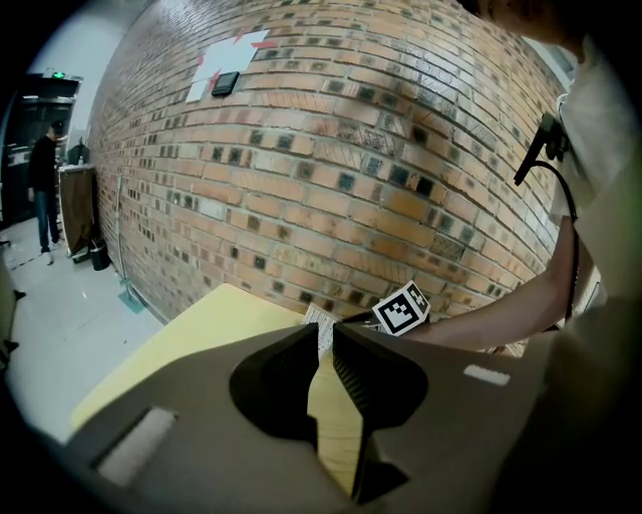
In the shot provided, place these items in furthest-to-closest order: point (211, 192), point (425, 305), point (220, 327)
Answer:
point (211, 192) → point (220, 327) → point (425, 305)

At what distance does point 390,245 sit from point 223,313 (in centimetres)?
52.9

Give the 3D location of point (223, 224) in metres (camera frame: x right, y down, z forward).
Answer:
(-0.327, -0.095, 0.443)

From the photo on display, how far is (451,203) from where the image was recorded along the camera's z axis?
1.065 ft

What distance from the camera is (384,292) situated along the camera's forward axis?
1.432 ft

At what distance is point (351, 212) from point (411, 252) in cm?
20.3

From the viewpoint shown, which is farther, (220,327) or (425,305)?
(220,327)

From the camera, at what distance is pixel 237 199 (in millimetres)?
410

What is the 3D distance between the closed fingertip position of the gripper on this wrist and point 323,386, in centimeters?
32.7

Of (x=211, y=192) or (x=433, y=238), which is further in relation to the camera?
(x=211, y=192)

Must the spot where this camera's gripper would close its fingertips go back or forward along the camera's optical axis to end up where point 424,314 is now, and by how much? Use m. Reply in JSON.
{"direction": "forward", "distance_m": 0.101}

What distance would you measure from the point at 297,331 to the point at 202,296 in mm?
744

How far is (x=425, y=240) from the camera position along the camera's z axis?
36.9 cm

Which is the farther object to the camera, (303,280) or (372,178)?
(303,280)

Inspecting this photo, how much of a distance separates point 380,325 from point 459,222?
0.370 meters

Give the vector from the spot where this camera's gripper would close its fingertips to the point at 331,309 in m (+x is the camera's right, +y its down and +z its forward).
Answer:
(0.023, 0.136, 0.374)

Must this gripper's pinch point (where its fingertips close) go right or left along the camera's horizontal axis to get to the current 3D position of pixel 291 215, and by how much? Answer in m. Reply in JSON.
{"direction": "left", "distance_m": 0.093}

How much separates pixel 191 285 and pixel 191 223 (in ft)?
1.014

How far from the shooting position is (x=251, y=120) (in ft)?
1.071

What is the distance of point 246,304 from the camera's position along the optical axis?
1.514ft

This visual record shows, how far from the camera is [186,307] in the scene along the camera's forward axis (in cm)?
63.8

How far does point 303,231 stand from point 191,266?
53.9 cm

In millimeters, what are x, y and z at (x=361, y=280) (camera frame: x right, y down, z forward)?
(117, 82, 435)

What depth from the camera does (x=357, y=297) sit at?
0.455 meters

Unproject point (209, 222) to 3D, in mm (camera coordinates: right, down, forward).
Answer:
(-394, -107, 449)

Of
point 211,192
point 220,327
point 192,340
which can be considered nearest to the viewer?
point 192,340

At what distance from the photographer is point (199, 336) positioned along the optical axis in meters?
0.296
